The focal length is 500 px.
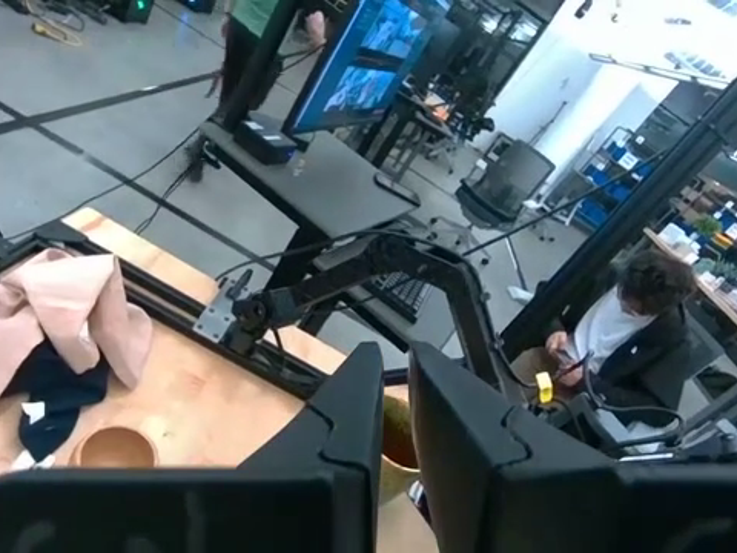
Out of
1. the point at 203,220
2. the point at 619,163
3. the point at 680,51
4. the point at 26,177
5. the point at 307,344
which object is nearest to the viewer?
the point at 307,344

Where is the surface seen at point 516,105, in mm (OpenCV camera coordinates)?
(1529, -1771, 5206)

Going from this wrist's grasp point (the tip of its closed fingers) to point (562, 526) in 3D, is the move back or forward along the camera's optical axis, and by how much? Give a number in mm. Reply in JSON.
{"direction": "back", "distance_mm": 64}

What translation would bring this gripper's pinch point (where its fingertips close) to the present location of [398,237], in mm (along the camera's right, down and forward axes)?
(33, -72, 553)

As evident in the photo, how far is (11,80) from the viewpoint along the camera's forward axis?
2.75 m

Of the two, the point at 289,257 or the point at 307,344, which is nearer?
the point at 307,344

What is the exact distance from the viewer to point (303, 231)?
1133mm

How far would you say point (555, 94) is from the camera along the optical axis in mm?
5092

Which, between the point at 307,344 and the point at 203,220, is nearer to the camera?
the point at 307,344

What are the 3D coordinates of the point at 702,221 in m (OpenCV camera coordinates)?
(3.215, -0.524, 4.874)

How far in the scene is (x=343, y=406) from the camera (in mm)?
74

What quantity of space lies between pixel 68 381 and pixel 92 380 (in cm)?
3.2

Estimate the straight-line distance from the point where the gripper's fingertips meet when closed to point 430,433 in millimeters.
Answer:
24

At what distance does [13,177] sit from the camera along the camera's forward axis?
215.7cm

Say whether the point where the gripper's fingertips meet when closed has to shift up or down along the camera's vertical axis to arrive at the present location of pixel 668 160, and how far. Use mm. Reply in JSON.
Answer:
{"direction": "up", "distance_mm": 166}

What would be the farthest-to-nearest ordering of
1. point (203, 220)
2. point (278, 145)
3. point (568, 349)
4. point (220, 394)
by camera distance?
point (203, 220), point (568, 349), point (278, 145), point (220, 394)

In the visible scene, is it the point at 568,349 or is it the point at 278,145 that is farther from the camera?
the point at 568,349

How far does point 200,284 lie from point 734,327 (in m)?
3.92

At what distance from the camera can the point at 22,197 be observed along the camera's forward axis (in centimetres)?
209.9

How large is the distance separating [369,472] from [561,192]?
18.441 feet

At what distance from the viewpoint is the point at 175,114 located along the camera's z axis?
353.3cm

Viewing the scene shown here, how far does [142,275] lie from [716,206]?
5.56 metres

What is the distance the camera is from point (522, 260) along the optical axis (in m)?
4.33

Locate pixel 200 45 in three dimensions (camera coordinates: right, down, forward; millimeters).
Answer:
(-1735, -2382, 5060)

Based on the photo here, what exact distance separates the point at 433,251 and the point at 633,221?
266mm

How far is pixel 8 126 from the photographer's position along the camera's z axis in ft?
7.95

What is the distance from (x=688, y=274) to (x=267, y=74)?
1.39m
